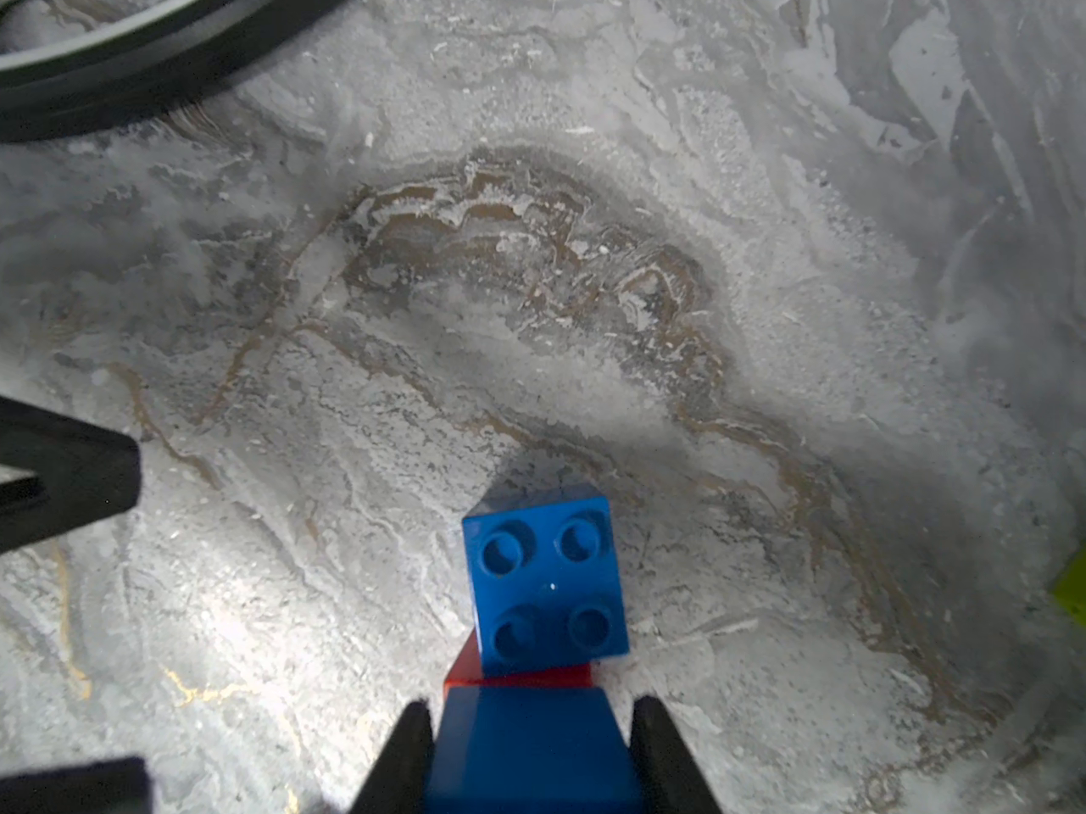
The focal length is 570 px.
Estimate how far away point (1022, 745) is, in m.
0.142
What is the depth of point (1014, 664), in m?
0.143
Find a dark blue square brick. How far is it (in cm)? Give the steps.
Location: (544, 575)
Endpoints: (473, 591), (618, 570)
Apparent size = √((618 − 473)² + (591 − 570)²) = 147 px
Physical size ≈ 2.7 cm
Distance from the camera = focal length × physical size / apparent size = 570 × 2.7 / 147 = 10.5 cm
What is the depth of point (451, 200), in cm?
14.6
